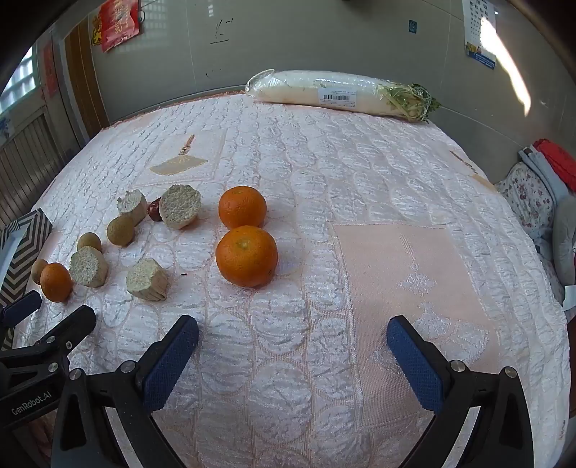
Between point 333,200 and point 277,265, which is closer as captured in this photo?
point 277,265

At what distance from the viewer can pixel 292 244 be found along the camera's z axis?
0.143 m

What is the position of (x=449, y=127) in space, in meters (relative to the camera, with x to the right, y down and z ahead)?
(0.597, -0.477, 0.558)

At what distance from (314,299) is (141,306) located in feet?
0.352

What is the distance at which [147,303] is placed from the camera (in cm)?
11.7

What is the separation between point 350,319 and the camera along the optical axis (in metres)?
0.112

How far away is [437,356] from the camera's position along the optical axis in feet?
0.215

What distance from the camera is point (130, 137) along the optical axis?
0.295 meters

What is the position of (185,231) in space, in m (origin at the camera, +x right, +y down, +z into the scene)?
(-0.076, -0.018, 0.151)

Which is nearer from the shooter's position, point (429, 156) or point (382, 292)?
point (382, 292)

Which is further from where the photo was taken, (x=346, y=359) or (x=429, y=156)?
(x=429, y=156)

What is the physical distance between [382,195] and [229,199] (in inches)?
4.89

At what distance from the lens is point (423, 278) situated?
124mm

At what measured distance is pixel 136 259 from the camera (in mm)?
136

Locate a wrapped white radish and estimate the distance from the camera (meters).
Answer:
(338,94), 0.271 meters

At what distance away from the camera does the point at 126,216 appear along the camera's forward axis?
141mm

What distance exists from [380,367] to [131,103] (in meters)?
0.883

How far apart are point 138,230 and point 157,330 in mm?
93
